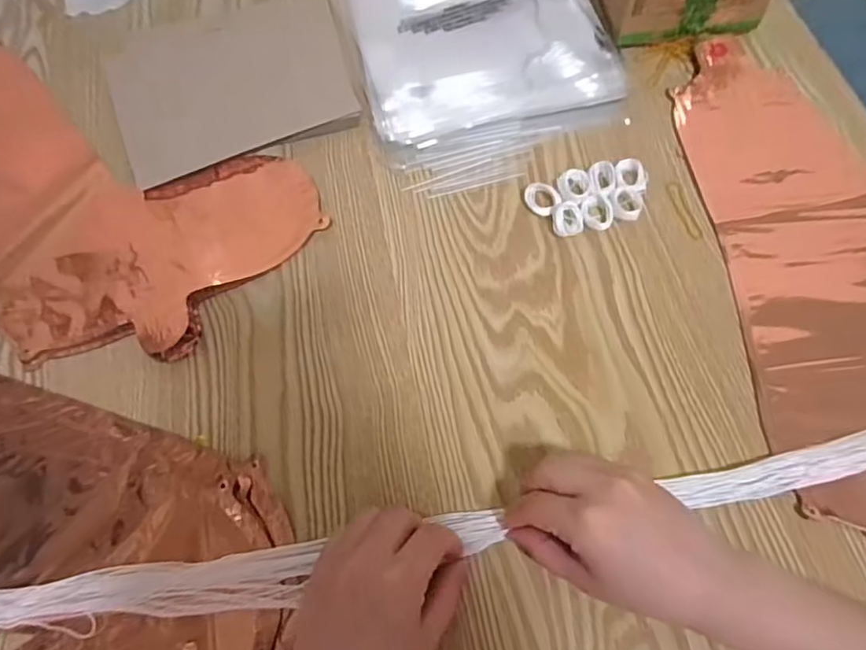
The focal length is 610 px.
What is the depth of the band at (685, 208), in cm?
45.3
